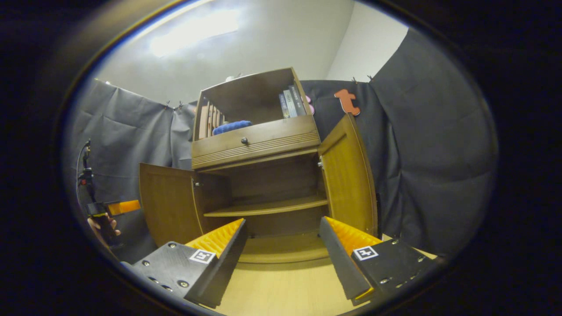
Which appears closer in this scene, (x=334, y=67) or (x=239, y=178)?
(x=239, y=178)

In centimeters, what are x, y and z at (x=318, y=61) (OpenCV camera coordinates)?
(59.0, -182.9, 166.9)

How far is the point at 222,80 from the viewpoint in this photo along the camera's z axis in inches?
69.23

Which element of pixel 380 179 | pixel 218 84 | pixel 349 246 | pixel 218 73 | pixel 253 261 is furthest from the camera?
pixel 218 73

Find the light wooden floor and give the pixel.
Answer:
[281,285]

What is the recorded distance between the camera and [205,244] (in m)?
0.081

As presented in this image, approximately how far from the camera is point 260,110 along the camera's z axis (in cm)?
95.9

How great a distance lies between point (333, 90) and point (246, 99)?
27.88 inches

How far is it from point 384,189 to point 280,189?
755 millimetres

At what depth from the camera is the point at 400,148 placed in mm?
786

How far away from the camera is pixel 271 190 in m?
0.870

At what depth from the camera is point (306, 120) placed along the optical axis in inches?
20.93

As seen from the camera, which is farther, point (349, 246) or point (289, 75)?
point (289, 75)

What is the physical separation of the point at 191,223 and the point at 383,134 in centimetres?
133.5

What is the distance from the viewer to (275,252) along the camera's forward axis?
0.607 meters

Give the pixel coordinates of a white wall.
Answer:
(364, 44)

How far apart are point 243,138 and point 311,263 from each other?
2.214 ft

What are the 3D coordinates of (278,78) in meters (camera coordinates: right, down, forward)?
(-0.019, -0.551, 0.697)

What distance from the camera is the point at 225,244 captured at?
88 mm
